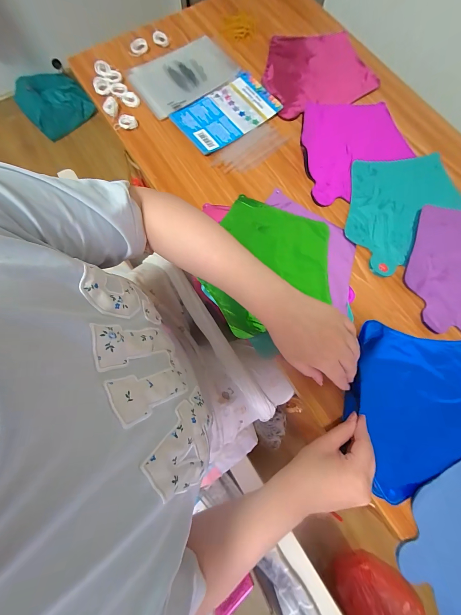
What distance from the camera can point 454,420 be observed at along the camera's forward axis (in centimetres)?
37.5

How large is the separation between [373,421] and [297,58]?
0.717m

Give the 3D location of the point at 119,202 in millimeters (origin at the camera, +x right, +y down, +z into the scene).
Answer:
(-130, -124, 309)

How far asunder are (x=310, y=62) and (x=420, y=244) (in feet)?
1.500

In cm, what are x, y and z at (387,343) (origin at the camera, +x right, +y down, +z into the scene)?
(24.0, 5.5, 40.0)

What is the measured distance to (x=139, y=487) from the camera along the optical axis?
0.683 feet

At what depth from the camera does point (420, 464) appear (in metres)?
0.358

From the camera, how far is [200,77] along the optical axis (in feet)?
1.719

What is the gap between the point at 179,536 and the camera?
23.4 cm

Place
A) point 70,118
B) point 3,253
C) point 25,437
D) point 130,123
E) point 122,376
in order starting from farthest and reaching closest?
point 70,118 > point 130,123 > point 122,376 > point 3,253 > point 25,437

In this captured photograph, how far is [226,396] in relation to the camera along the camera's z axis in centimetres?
55.4

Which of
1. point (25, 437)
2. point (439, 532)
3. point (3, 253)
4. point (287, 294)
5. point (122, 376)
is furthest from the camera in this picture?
point (439, 532)

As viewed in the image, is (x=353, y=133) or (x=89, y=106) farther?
(x=89, y=106)

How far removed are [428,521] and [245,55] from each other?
87.9 centimetres

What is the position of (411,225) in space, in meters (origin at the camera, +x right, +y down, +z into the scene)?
(0.314, -0.141, 0.455)

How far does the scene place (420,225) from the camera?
457 millimetres

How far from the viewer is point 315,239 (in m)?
0.442

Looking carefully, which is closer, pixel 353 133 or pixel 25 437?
pixel 25 437

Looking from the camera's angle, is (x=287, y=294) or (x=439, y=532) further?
(x=439, y=532)

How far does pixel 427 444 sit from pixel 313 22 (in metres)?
0.864

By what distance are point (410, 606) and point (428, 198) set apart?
1318 millimetres

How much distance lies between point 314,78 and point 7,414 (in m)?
0.739

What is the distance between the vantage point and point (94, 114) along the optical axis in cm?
145.4
